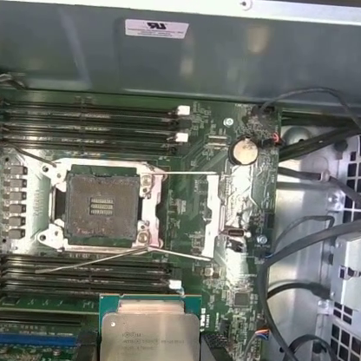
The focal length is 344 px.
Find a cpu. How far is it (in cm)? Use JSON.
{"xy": [147, 352], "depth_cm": 14.5}
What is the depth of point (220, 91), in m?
0.26
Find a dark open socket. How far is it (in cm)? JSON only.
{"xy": [101, 207], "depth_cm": 28.2}
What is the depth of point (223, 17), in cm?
13.5
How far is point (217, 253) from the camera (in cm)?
29.0
